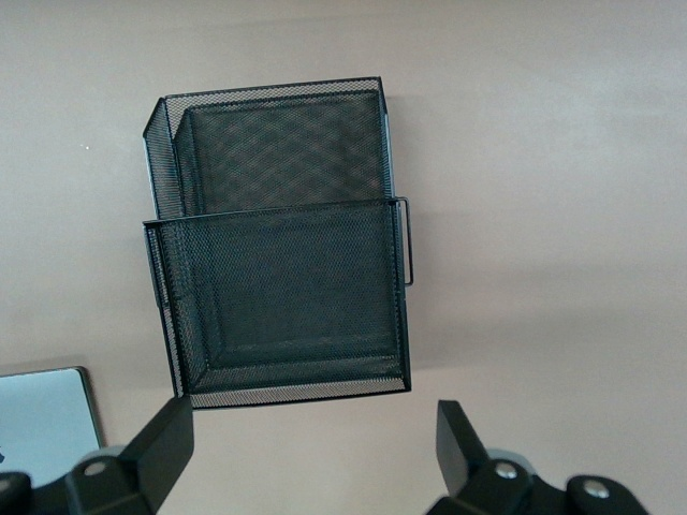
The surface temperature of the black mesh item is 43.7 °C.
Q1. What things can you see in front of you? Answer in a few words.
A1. Black mesh baskets, a pale rounded-corner object, gripper fingers

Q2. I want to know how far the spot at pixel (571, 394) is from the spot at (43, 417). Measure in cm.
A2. 75.6 cm

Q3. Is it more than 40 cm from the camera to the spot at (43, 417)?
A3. Yes

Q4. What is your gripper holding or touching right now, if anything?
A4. Nothing, as far as can be seen

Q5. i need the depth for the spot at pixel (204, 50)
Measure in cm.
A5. 51.5 cm

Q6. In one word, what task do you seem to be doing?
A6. Unclear

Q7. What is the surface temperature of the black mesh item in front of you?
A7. The black mesh item's surface temperature is 43.7 °C.

